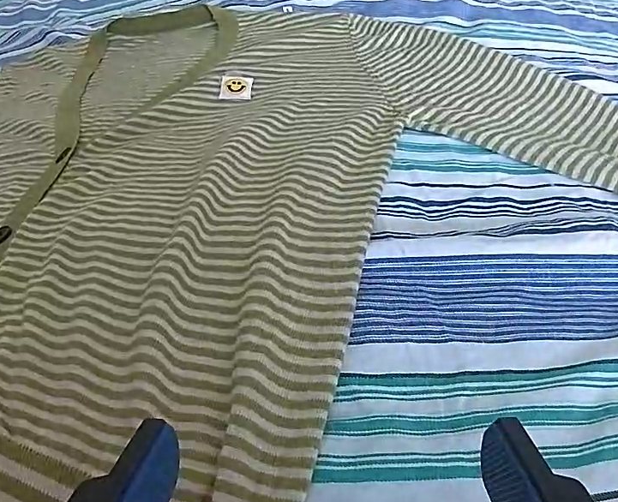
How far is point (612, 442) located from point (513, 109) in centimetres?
27.1

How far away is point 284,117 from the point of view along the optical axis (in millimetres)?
372

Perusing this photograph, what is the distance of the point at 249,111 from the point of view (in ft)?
1.273

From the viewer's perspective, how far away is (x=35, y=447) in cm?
19.7

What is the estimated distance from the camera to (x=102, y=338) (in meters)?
0.234

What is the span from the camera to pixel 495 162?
32.5 centimetres

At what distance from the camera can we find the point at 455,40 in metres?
0.431

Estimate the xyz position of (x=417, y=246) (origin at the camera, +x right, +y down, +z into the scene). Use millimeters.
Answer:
(55, -3, 267)

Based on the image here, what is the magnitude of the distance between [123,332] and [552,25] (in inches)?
20.63

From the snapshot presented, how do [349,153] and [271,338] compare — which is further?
[349,153]

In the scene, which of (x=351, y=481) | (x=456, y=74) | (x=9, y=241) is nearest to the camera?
(x=351, y=481)

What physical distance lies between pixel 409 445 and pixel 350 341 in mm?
56

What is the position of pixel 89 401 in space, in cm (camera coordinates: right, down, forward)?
(-9.6, 6.4, 21.0)

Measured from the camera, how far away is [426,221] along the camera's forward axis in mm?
288

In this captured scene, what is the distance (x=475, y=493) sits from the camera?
0.170 m

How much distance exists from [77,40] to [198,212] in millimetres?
450

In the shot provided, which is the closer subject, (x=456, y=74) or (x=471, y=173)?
(x=471, y=173)

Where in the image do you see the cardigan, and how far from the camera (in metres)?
(148, 258), 0.273 metres
